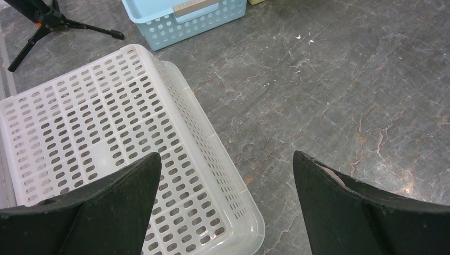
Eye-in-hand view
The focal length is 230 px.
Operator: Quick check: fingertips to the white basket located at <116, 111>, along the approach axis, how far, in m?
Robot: around 0.107 meters
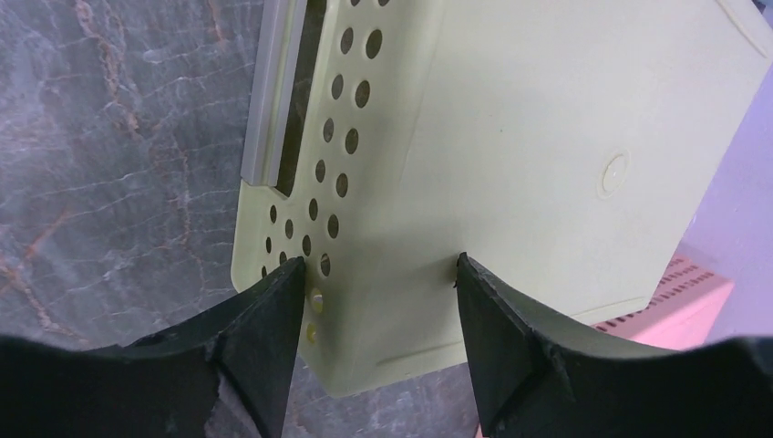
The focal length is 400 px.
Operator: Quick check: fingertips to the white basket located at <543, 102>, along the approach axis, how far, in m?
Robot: around 0.037 meters
